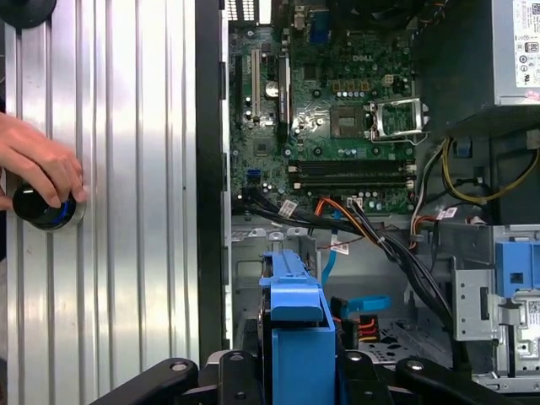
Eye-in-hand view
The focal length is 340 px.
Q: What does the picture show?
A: A gripper is held over an open desktop computer case while a person's hand holds a round dark object on the left.
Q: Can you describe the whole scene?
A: An open computer case with a green circuit board, bundled cables and a metal power supply box lies next to a grooved silver surface. A hand on the left holds a dark round object against that surface. Blue and black gripper parts reach in from the bottom edge.
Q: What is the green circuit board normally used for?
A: It connects a computer's parts so they can work together.
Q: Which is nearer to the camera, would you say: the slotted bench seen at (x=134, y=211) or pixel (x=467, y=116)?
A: pixel (x=467, y=116)
